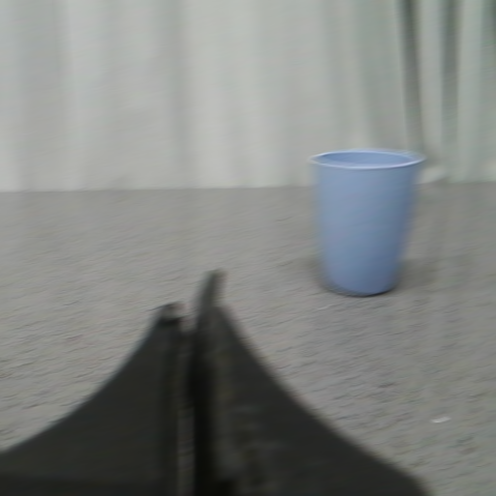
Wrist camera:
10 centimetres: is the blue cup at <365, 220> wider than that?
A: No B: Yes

A

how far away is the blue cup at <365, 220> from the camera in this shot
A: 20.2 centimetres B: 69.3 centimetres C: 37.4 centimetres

C

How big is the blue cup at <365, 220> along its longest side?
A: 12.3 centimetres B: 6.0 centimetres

A

